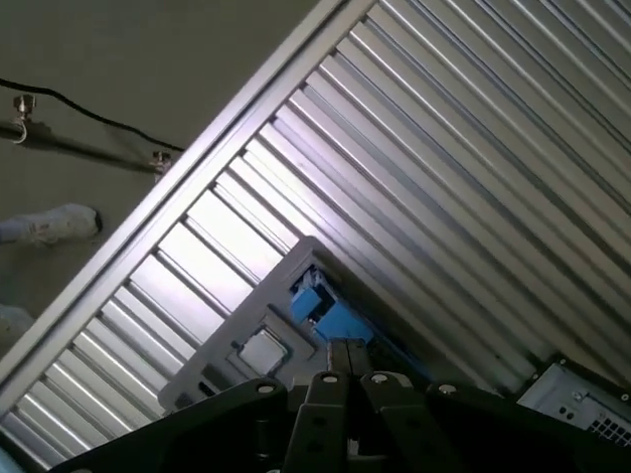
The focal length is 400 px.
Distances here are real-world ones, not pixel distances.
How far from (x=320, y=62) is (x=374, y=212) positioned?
0.466ft

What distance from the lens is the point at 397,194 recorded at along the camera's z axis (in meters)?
0.356

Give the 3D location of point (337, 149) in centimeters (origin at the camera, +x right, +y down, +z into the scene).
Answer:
(2.0, -7.8, 35.6)

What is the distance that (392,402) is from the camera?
0.107 metres

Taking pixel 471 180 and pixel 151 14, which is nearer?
pixel 471 180

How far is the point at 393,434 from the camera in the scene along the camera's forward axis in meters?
0.087

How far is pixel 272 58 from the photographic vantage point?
1.153 ft

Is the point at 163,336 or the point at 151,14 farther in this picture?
the point at 151,14

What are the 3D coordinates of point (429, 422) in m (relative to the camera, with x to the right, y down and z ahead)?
(0.026, 0.043, 0.091)

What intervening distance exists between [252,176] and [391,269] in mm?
150

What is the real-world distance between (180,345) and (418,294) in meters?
0.221

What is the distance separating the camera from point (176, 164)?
0.353 m

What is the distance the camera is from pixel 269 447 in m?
0.109

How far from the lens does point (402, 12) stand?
1.156 ft

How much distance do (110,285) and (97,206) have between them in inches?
36.93

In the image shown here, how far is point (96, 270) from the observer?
0.356 metres

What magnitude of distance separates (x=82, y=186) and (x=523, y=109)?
3.912 feet

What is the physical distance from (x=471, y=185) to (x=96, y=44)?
1.203 m

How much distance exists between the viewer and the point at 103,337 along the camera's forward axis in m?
0.361

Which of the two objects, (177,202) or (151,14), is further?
(151,14)

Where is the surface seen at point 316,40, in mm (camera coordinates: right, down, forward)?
(1, -174, 353)
